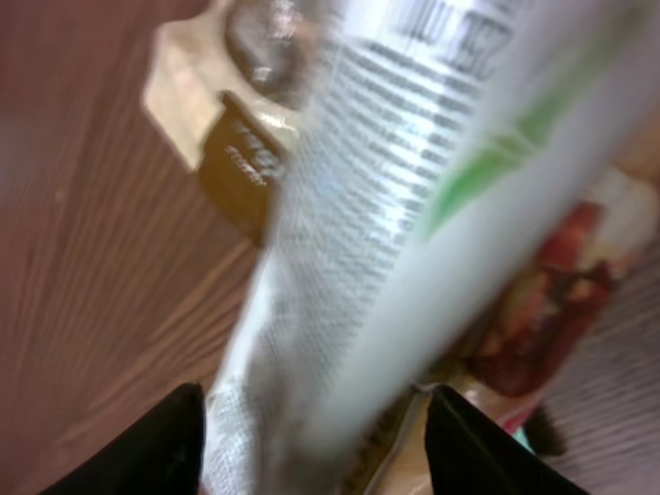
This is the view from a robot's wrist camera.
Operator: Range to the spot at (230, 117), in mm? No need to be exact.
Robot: About 166mm.
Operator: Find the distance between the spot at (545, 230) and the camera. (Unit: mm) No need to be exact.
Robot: About 89mm.
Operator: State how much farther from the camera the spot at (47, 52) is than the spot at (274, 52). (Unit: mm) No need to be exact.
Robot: About 114mm.
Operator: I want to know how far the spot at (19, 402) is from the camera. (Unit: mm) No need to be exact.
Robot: About 431mm.
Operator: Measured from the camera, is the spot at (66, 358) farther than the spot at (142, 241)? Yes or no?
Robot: Yes.
